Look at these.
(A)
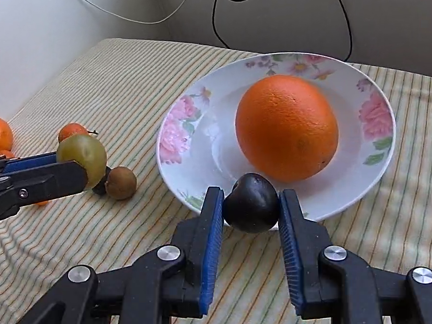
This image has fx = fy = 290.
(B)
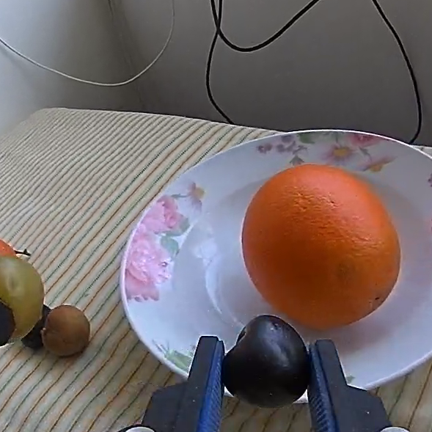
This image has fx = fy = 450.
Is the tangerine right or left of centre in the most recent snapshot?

right

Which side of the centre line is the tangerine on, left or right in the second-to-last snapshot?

right

